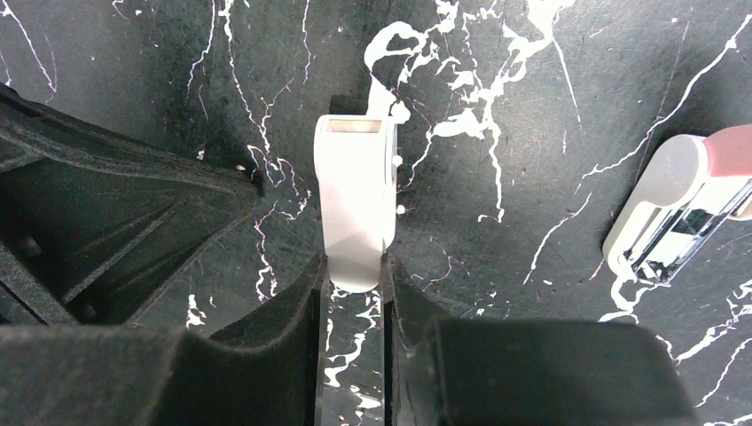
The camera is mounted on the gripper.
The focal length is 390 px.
[request] So if I just push forward from here, do I pass within 50 millimeters of the stapler @ (x=693, y=190)? Return a boolean.
[reply] false
